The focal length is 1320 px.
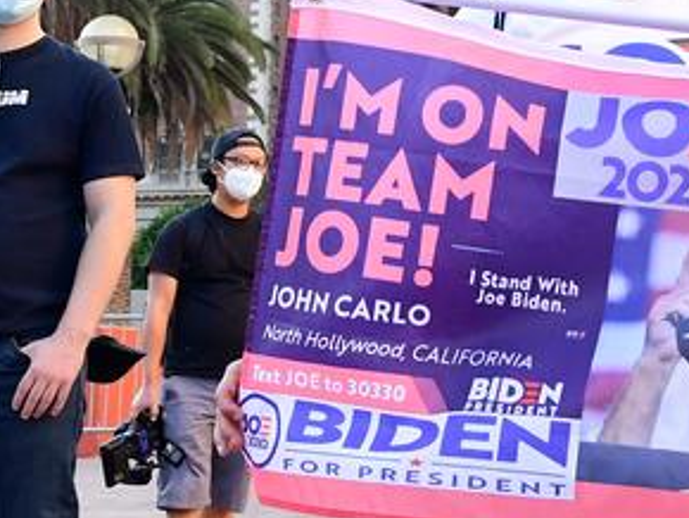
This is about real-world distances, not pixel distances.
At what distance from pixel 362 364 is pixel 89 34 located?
10.7 m

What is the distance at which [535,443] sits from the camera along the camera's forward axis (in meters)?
2.24

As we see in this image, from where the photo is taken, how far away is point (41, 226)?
142 inches

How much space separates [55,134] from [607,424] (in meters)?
1.97

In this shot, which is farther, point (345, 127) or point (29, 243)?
point (29, 243)

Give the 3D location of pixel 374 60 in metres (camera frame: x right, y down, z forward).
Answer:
(0.05, -0.35, 2.36)

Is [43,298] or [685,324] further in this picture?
[43,298]

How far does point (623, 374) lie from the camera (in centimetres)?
224

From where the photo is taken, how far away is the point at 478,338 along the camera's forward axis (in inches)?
89.5

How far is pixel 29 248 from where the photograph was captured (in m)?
3.58

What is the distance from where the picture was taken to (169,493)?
5784 millimetres

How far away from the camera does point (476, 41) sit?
236 cm

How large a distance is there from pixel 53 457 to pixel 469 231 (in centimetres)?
167

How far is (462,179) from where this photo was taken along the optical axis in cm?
231

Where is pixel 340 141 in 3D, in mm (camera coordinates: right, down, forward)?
(-5, -207, 2340)

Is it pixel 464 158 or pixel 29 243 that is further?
pixel 29 243

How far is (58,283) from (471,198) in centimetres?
167

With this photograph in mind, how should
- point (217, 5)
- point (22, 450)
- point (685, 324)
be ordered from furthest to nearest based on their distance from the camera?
point (217, 5)
point (22, 450)
point (685, 324)

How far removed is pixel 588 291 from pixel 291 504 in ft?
2.08

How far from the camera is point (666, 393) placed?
2221 millimetres

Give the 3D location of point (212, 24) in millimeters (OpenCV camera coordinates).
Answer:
(-3375, -6045, 34642)

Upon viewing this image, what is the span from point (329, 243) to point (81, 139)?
1.58 m

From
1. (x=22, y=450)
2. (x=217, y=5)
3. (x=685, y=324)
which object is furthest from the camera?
(x=217, y=5)
